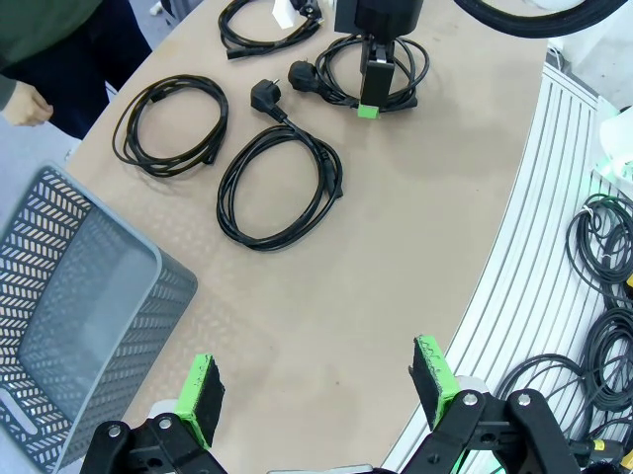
From where the picture was taken, the point at <243, 115> is about 46.4 centimetres away.
Given the point at <476, 67> and the point at <469, 301>, the farther one from the lens is the point at <476, 67>.
From where the picture was taken, the point at <330, 307> is about 40.7 centimetres away.
